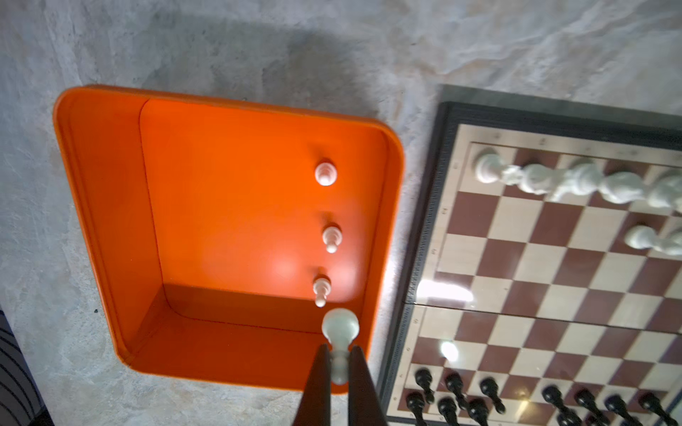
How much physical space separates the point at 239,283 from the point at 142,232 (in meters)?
0.08

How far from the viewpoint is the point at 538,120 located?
154 millimetres

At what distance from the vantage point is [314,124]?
170 millimetres

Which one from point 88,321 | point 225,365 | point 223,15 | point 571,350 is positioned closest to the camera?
point 223,15

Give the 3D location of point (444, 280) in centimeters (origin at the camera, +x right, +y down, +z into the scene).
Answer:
(8.7, 4.6, 19.3)

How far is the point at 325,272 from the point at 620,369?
28.2cm

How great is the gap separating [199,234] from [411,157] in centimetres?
18.1

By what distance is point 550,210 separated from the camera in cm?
17.2

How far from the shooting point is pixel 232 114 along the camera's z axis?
0.557ft

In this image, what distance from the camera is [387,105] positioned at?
0.550ft

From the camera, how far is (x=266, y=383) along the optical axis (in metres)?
0.18

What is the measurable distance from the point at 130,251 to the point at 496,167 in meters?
0.26

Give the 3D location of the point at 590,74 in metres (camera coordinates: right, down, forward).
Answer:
(0.167, -0.089, 0.158)

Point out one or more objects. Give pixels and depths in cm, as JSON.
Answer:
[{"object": "orange tray", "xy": [103, 192], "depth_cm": 15.1}, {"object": "white pawn", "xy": [340, 327], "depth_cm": 9.7}]

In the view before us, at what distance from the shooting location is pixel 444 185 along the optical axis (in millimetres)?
168

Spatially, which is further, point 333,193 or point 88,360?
point 88,360

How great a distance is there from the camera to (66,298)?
0.760 feet

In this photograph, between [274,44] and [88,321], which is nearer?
[274,44]
